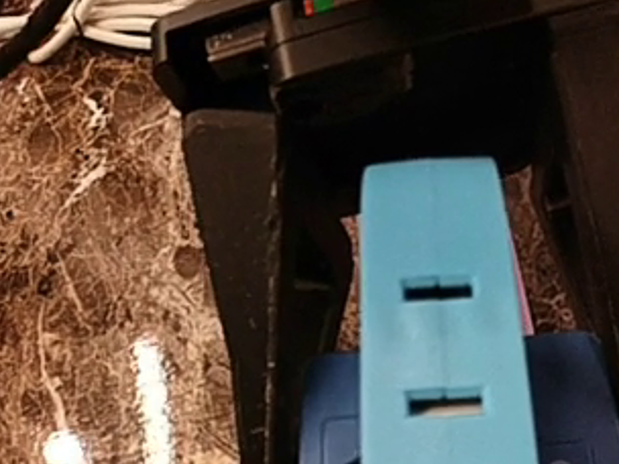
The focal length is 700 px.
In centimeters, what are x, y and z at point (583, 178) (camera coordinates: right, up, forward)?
(4.8, 1.0, 11.6)

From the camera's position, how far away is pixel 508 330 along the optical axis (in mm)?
71

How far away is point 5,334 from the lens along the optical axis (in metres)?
0.27

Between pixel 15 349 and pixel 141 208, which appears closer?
pixel 15 349

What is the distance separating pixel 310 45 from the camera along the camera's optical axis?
125mm

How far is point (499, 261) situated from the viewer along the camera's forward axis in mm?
76

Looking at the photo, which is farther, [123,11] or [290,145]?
[123,11]

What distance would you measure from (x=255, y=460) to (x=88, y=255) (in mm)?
190

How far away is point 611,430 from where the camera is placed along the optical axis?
11.0 cm

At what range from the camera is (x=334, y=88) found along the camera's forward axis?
12.8 centimetres

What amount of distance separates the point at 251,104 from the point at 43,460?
0.544 ft

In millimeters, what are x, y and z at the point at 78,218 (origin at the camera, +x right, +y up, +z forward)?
(-104, 6, 303)

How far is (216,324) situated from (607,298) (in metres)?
0.17

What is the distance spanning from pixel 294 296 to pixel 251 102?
1.69 inches

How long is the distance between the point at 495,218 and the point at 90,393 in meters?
0.21

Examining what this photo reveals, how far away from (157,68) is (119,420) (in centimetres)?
14.6

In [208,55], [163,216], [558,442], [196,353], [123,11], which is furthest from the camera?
[123,11]

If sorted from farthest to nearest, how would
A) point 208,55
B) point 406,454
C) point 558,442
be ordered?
point 208,55 > point 558,442 > point 406,454

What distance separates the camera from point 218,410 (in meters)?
0.23

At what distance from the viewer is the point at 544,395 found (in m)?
0.12

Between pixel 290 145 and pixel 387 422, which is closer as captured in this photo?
pixel 387 422

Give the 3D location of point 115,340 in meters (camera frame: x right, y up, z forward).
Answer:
(-0.075, -0.041, 0.259)

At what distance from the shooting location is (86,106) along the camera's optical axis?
13.79 inches
